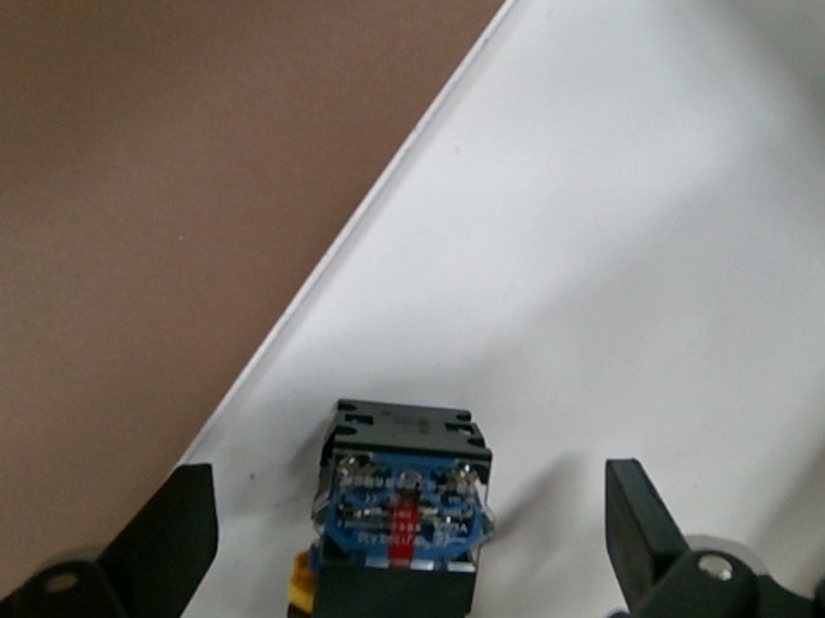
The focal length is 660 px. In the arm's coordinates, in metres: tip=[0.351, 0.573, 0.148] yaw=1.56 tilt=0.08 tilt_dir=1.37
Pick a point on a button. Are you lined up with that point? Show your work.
Button: pixel (397, 519)
Where the gripper would land: (410, 473)
Error right in the image ~ -0.003 m
Error up in the image ~ 0.007 m, ignoring height (the point only appears below the landing spot because of the viewpoint)
Image right, in the arm's axes = (cos(yaw), sin(yaw)) = (cos(1.56), sin(1.56)) = (0.011, 1.000)
Image up, in the arm's axes = (-sin(yaw), cos(yaw)) = (-1.000, 0.011)
Move = error right * image right + error up * image up = -0.003 * (0.011, 1.000) + 0.007 * (-1.000, 0.011) = (-0.007, -0.003) m
Target = tip + move = (0.351, 0.573) + (-0.007, -0.003) = (0.344, 0.570) m
Distance to move = sqrt((-0.007)**2 + (-0.003)**2) = 0.008 m
Lined up (within 0.02 m)? 0.008 < 0.02, so yes
